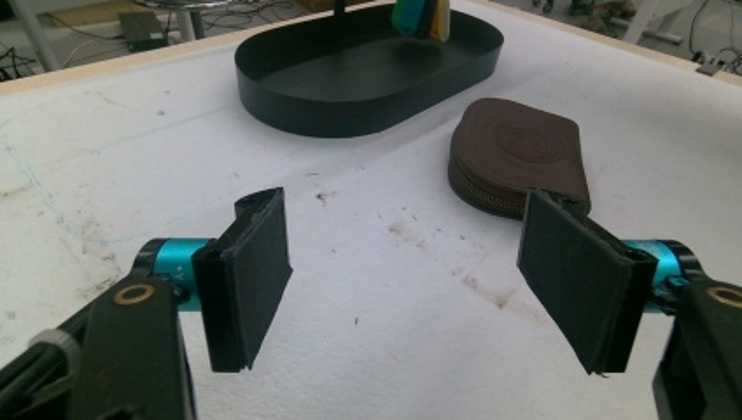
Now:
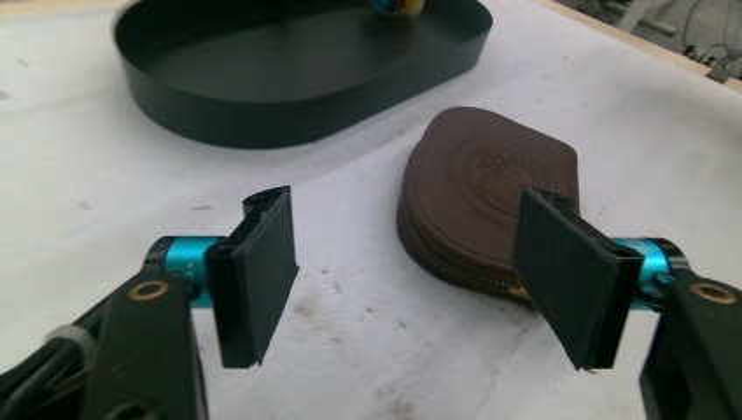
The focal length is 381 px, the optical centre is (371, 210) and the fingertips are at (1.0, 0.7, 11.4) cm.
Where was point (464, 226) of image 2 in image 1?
[499, 170]
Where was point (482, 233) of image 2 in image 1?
[512, 174]
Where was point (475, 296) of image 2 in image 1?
[511, 221]
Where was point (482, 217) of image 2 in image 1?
[511, 165]
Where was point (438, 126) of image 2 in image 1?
[470, 113]
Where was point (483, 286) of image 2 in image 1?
[517, 211]
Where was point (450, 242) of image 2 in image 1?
[491, 179]
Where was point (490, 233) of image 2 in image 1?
[518, 173]
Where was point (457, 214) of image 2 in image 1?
[493, 164]
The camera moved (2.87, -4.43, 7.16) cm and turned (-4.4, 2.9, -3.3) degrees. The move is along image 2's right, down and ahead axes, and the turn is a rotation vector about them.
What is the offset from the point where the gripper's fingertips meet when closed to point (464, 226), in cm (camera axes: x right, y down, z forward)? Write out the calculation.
Match in image 1: (499, 170)
Lens distortion: small
With the camera's turn undone = (499, 170) rotated by (4.4, -2.9, 3.3) degrees = (482, 148)
Disparity in y = 148 − 226 = -78 px
Pixels from centre = 148 − 210 = -62 px
Depth = (focal length × move down − pixels from centre × move ahead) / disparity = (381 × (-4.43) − (-62) × 7.16) / (-78) = (-1687.83 − (-443.92)) / (-78) = -1243.91 / (-78) = 15.9 cm
Right of the camera = (x − centre x) × depth / focal length = (464 − 371) × 15.9 / 381 = 3.9 cm
Down from the camera = (y − centre y) × depth / focal length = (226 − 210) × 15.9 / 381 = 0.7 cm
From the fingertips = (right, down, depth) − fingertips = (3.9, 0.7, 15.9) − (1.0, 0.7, 11.4) = (2.9, 0.0, 4.5) cm
Between the fingers? no
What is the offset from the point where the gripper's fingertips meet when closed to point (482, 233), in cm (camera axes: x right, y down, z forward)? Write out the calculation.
Match in image 1: (512, 174)
Lens distortion: small
With the camera's turn undone = (512, 174) rotated by (4.4, -2.9, 3.3) degrees = (494, 153)
Disparity in y = 153 − 233 = -80 px
Pixels from centre = 153 − 210 = -57 px
Depth = (focal length × move down − pixels from centre × move ahead) / disparity = (381 × (-4.43) − (-57) × 7.16) / (-80) = (-1687.83 − (-408.12)) / (-80) = -1279.71 / (-80) = 16.0 cm
Right of the camera = (x − centre x) × depth / focal length = (482 − 371) × 16.0 / 381 = 4.7 cm
Down from the camera = (y − centre y) × depth / focal length = (233 − 210) × 16.0 / 381 = 1.0 cm
From the fingertips = (right, down, depth) − fingertips = (4.7, 1.0, 16.0) − (1.0, 0.7, 11.4) = (3.7, 0.3, 4.6) cm
Between the fingers? no
